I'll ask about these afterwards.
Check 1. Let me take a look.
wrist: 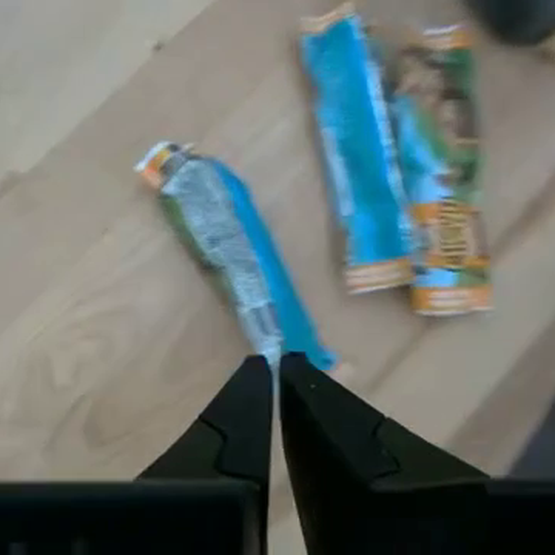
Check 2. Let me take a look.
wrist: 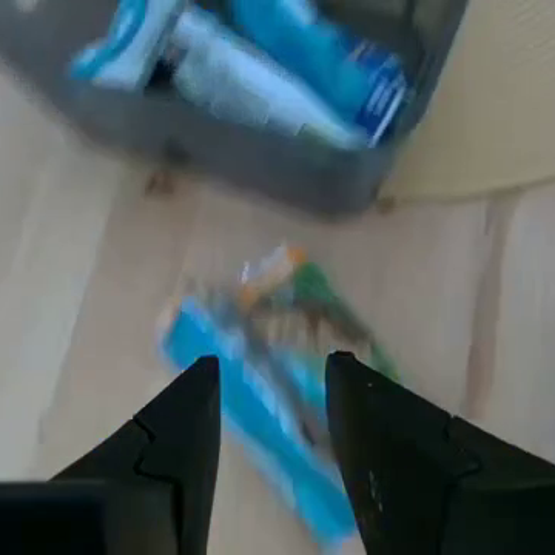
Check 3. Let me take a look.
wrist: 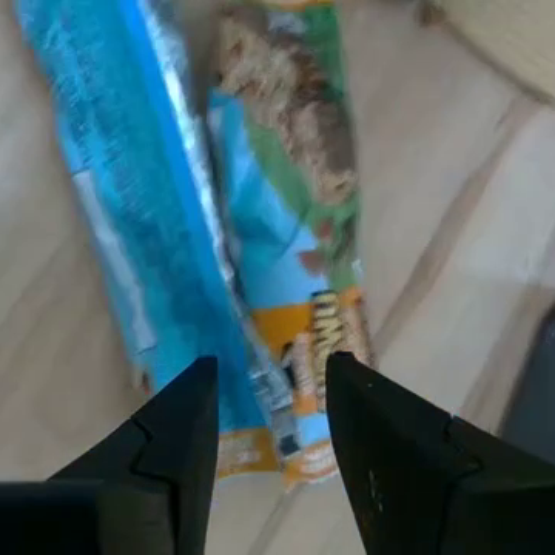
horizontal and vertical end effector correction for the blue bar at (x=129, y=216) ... left by 3.2 centimetres, up by 3.0 centimetres
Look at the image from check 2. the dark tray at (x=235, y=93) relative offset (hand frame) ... left by 0.5 centimetres, up by 5.9 centimetres, forward by 16.9 centimetres
